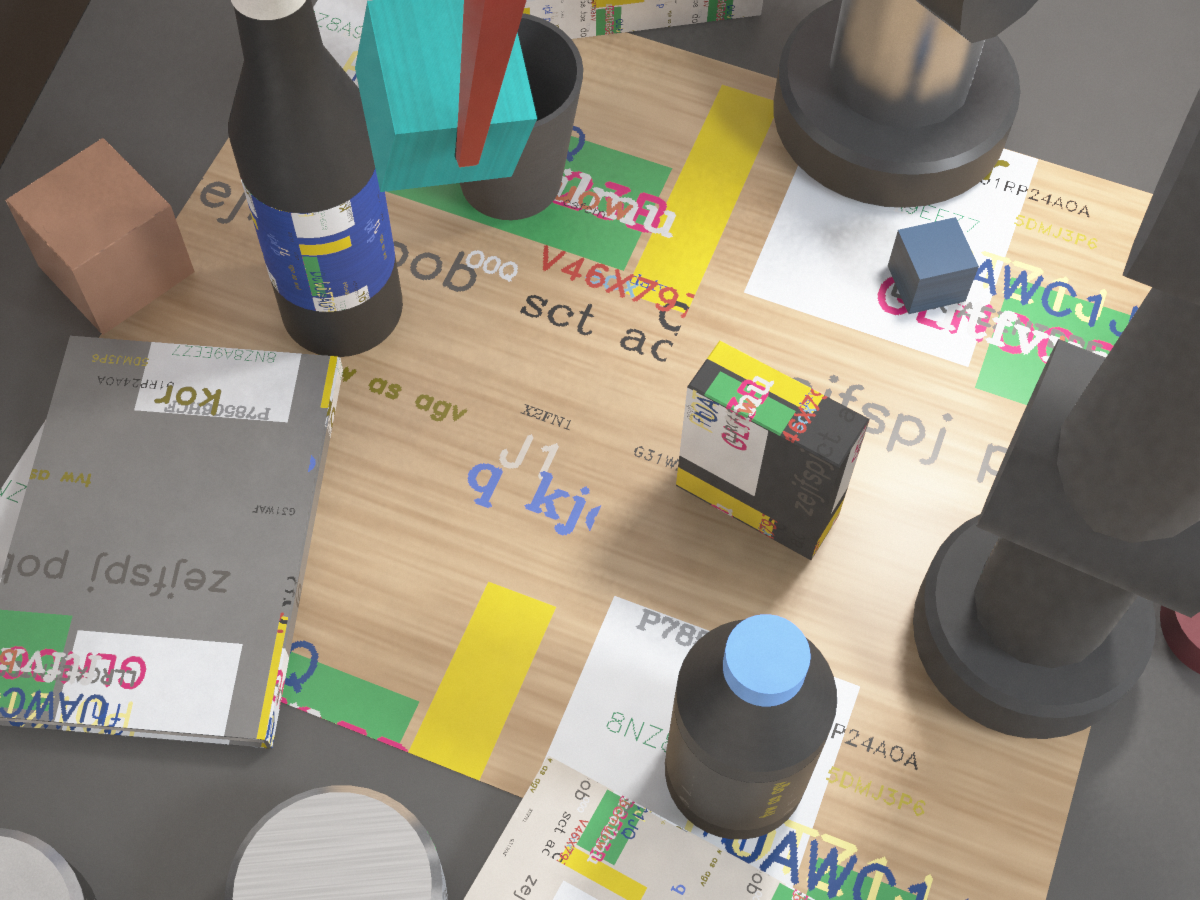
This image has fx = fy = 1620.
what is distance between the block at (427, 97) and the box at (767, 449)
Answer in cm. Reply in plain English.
distance from the block at (427, 97) to the box at (767, 449) is roughly 22.5 cm
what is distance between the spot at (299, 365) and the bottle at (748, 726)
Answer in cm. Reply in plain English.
distance from the spot at (299, 365) to the bottle at (748, 726) is roughly 30.4 cm
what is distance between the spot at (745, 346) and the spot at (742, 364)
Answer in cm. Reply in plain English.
distance from the spot at (745, 346) to the spot at (742, 364) is roughly 11.4 cm
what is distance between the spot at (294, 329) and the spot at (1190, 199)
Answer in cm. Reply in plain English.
distance from the spot at (294, 329) to the spot at (1190, 199) is roughly 54.5 cm
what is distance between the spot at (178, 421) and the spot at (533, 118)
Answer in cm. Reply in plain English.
distance from the spot at (178, 421) to the spot at (533, 118) is roughly 29.3 cm
